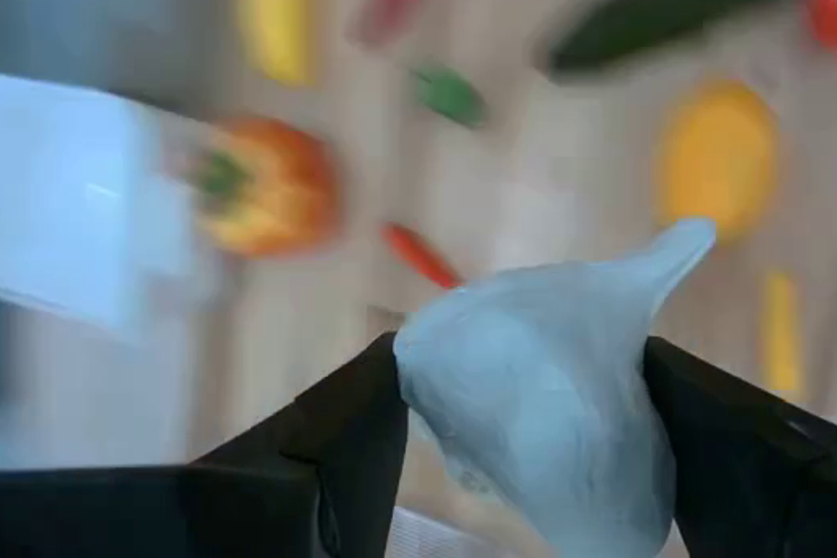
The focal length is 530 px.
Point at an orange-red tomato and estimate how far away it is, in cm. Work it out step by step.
Location: (269, 181)
Endpoints: (197, 191), (337, 179)
Size in pixels = sqrt((337 - 197)^2 + (191 - 179)^2) = 141 px
Real size: about 7.8 cm
Depth = focal length * real size / size in pixels = 530 * 7.8 / 141 = 29.3 cm
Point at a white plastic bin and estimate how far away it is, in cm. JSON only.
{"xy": [50, 219], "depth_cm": 32.3}
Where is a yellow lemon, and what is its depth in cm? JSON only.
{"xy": [715, 159], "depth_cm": 22.8}
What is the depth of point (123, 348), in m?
0.401
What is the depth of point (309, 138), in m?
0.313
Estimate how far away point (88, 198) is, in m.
0.300
